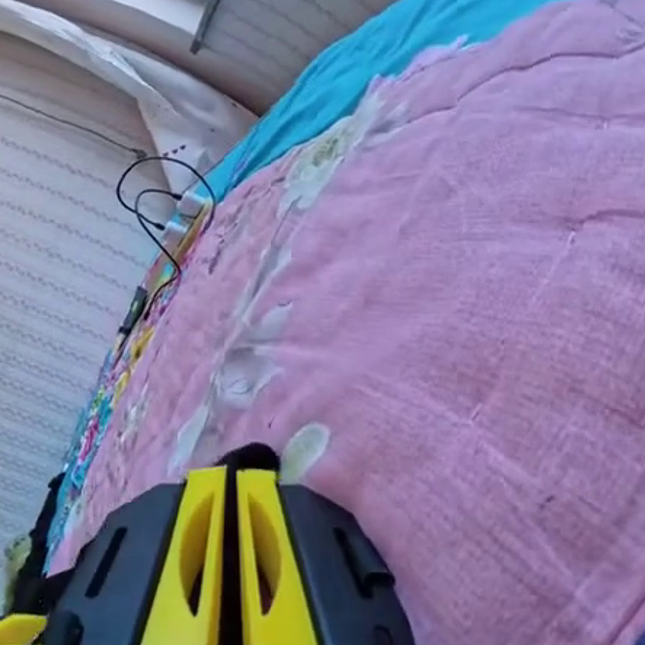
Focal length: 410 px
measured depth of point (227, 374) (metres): 0.39
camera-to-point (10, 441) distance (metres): 1.65
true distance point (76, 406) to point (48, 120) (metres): 1.52
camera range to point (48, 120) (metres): 1.73
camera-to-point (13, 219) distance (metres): 1.69
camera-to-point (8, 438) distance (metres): 1.64
